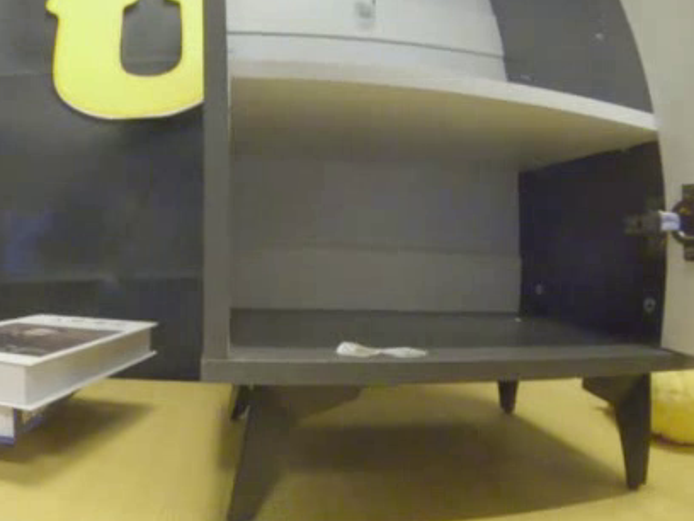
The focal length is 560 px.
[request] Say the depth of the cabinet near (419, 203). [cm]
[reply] 59.8 cm
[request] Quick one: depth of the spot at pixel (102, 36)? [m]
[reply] 0.716 m
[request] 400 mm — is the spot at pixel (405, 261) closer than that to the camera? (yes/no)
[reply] No
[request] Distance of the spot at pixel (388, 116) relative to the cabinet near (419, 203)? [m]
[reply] 0.218 m
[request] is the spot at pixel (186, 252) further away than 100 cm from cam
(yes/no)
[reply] No
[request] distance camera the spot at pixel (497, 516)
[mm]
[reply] 353 mm
